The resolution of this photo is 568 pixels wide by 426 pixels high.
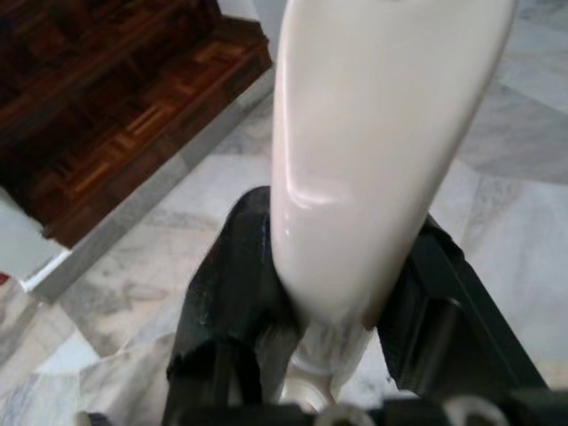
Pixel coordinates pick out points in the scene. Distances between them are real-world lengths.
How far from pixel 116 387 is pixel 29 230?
434 millimetres

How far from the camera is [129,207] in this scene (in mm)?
1055

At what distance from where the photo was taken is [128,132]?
107.3cm

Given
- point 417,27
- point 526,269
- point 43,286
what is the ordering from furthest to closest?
point 43,286 → point 526,269 → point 417,27

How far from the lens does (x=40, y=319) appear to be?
3.231 feet

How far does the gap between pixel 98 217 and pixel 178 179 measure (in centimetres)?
26.3

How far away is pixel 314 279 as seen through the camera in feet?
0.194

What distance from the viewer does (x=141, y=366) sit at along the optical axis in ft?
2.702

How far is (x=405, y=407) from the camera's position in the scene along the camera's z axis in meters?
0.057

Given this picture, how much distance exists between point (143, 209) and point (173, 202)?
0.302 ft

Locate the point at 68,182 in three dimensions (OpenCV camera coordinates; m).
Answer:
(-0.603, -0.074, 1.004)

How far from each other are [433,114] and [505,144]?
1.020m

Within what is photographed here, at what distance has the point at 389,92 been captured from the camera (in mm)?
69

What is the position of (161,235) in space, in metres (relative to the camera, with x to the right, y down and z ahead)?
(-0.353, 0.078, 1.038)

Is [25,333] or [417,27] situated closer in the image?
[417,27]

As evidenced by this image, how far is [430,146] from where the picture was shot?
0.227 ft

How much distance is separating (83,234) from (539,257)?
111.7 cm

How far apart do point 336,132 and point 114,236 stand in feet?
3.649

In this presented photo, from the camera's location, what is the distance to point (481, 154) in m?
0.921

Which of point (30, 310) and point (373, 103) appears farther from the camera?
point (30, 310)

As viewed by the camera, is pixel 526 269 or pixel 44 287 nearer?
pixel 526 269

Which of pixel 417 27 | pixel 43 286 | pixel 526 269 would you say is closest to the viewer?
pixel 417 27

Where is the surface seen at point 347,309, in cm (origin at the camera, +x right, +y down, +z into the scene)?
(1.1, 1.7, 6.1)
